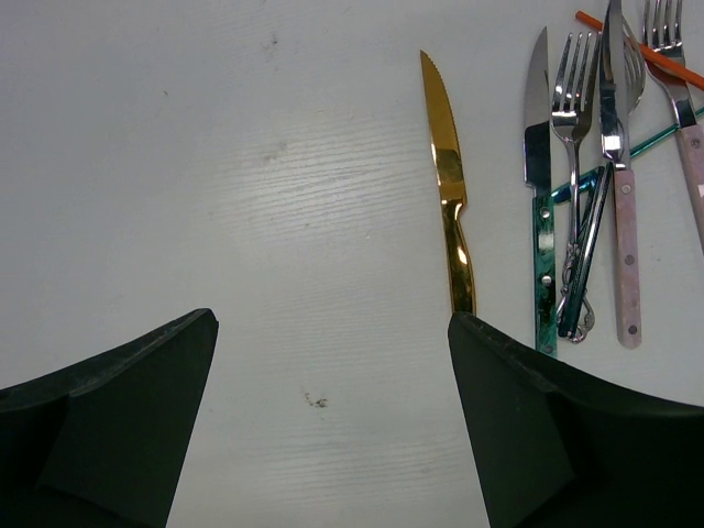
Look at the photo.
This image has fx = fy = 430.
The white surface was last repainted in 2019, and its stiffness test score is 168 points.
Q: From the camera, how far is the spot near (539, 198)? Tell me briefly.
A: Around 291 mm.
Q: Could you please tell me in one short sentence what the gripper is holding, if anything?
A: The gripper isn't holding anything.
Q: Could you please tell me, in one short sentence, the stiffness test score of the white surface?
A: The white surface's stiffness test score is 168 points.
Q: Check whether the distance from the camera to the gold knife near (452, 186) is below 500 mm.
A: Yes.
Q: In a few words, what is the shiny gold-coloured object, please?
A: A serrated table knife
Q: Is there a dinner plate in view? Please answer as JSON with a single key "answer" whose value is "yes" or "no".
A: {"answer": "no"}
